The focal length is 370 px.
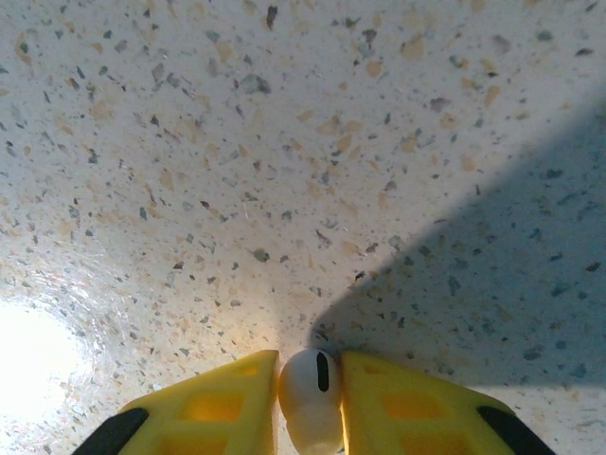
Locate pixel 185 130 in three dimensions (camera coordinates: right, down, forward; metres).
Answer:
(-0.025, -0.021, 0.078)

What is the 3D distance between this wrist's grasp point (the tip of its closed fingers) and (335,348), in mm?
9

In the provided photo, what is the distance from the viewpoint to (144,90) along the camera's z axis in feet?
0.252

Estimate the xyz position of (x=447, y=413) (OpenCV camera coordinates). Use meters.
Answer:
(0.024, 0.031, 0.062)

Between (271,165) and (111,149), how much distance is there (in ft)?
0.127

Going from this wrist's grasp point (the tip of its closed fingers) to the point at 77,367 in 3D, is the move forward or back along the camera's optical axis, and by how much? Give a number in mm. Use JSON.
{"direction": "forward", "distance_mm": 28}

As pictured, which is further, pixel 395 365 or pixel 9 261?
pixel 9 261

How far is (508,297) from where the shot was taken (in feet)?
0.246

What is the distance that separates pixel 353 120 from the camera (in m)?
0.069

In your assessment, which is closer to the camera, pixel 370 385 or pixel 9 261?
pixel 370 385

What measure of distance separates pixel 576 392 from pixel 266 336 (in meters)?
0.071

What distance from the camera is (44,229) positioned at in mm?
100

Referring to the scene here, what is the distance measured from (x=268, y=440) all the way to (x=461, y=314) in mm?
47

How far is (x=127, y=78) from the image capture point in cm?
7.7

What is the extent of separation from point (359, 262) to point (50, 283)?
0.299 feet

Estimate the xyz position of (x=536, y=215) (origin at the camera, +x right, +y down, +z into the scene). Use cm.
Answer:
(4.3, -0.3, 6.8)

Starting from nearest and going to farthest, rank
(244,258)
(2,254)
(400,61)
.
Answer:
(400,61) → (244,258) → (2,254)

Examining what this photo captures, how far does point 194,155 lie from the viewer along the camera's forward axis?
0.263 ft

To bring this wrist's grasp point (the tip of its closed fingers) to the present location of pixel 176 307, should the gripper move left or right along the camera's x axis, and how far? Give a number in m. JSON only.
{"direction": "left", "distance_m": 0.036}

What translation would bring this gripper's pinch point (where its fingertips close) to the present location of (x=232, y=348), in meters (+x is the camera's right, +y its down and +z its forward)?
(-0.021, -0.003, 0.007)

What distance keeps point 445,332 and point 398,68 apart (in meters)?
0.056

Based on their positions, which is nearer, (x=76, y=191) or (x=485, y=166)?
(x=485, y=166)

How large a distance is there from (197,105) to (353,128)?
0.106 feet

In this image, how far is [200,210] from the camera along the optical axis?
0.085 m

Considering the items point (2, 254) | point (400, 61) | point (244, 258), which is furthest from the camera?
point (2, 254)

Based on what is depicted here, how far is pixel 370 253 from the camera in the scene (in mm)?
79

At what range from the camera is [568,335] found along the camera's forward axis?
7.5 centimetres
